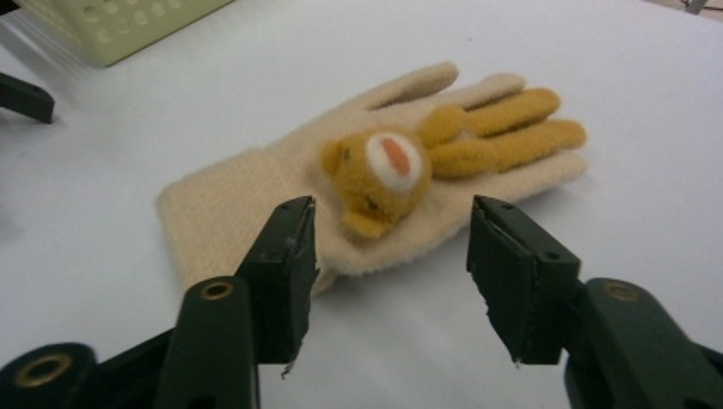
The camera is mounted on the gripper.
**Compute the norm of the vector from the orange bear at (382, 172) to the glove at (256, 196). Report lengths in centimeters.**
approx 5.4 centimeters

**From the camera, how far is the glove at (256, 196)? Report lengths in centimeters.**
15.3 centimeters, roughly.

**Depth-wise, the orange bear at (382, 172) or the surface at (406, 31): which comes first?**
The nearer one is the orange bear at (382, 172).

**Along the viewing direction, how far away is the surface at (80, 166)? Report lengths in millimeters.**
I'd estimate 222 millimeters.

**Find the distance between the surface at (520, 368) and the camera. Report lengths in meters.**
It's about 0.144 meters away.

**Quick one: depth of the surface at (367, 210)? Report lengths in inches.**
It's 5.5 inches away.

